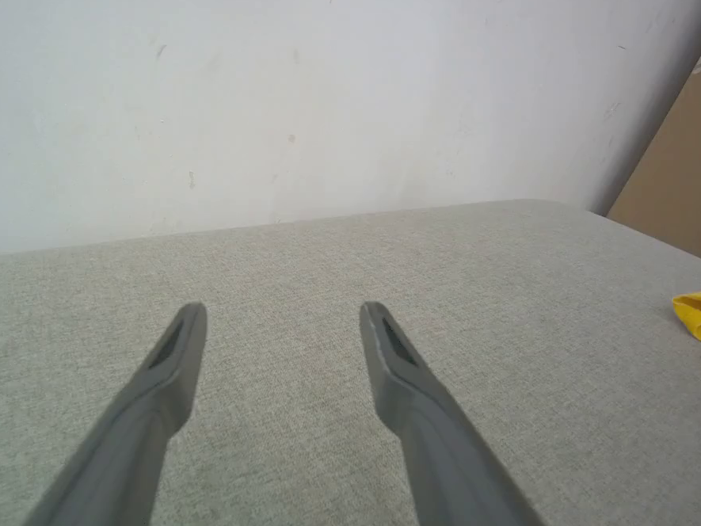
What is the true 3D distance from the spot at <17, 318> to the spot at <232, 192>? Use m.
roughly 0.314 m
Checking: how far is the spot at <478, 61> from my camera right now? Use m.
roughly 0.598 m
If you measured straight from the spot at <369, 452> to the spot at <478, 61> with a ruler, what would you get? Use m.
roughly 0.606 m
The spot at <232, 192> is how far from the camera? Use m.
roughly 0.482 m
How far away does the spot at <126, 48> sit from the point where this was shot? Use m.
roughly 0.335 m
In the actual world, the spot at <57, 28> is how far from the spot at <601, 74>? Use m.
roughly 0.916 m
